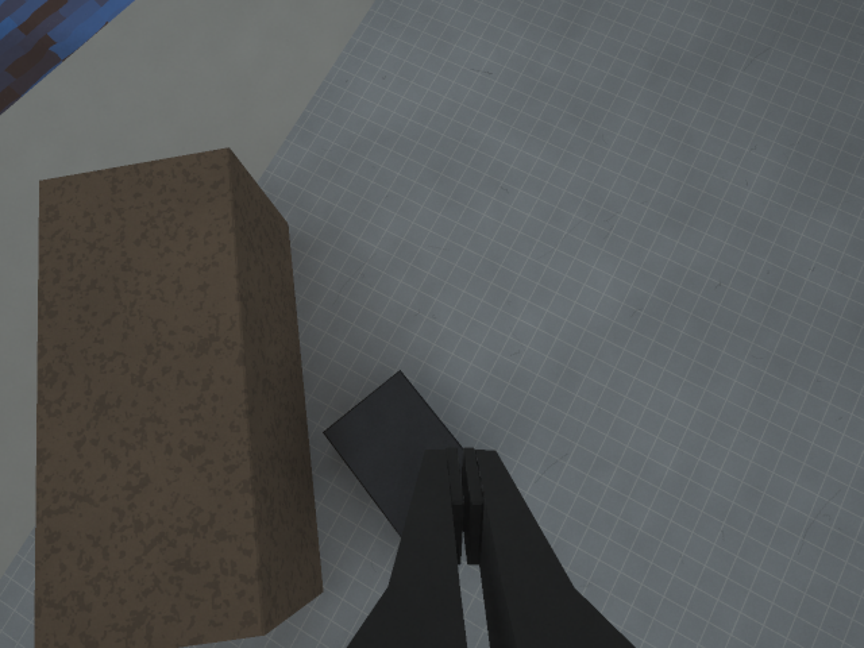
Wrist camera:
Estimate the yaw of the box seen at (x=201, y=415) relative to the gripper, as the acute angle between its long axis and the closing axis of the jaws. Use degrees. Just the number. 81
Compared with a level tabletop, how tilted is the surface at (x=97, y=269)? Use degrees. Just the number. 0
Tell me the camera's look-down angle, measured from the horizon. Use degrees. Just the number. 76
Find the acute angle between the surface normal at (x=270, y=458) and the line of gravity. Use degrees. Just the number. 90
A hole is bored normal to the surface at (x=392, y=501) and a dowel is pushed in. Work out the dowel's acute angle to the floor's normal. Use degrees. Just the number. 0
